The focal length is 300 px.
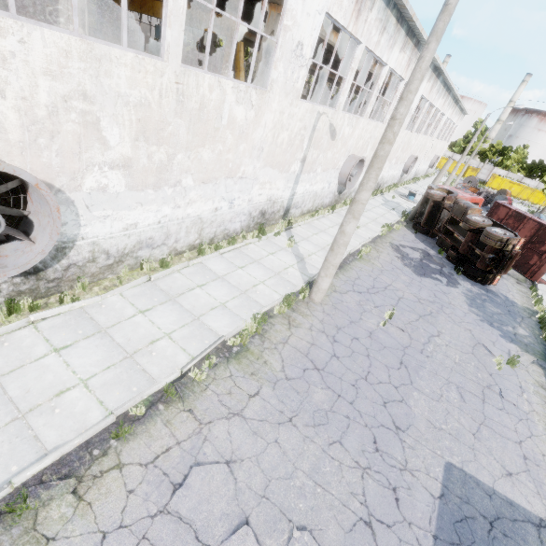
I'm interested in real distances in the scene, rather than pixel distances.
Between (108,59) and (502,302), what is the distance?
17.9m

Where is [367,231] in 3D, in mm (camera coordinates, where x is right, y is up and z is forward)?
(5657, 2502, 18214)

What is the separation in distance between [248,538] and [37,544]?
2808 mm

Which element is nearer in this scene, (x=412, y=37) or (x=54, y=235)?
(x=54, y=235)

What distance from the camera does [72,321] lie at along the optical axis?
6759 millimetres

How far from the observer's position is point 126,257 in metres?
8.49

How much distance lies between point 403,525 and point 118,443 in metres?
5.20

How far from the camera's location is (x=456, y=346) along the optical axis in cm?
1048

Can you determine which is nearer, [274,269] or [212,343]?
[212,343]

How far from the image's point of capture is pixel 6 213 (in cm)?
586

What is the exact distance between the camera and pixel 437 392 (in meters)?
8.29

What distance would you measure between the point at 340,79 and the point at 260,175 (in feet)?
132

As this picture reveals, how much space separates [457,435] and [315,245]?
30.0 ft

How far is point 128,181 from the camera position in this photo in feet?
24.2

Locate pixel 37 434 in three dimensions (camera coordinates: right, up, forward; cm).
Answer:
(-387, -266, 474)

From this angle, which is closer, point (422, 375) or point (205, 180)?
point (422, 375)

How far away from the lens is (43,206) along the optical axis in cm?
578

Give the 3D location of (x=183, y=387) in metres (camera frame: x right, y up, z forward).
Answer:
(-1.87, -2.40, 6.11)

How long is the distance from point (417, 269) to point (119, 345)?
46.1 ft

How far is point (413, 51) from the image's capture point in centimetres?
1812

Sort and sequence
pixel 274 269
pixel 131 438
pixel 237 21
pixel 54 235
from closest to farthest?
1. pixel 131 438
2. pixel 54 235
3. pixel 237 21
4. pixel 274 269

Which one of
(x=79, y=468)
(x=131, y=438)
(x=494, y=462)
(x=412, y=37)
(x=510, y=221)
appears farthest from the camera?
(x=510, y=221)

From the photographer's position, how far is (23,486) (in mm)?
4159
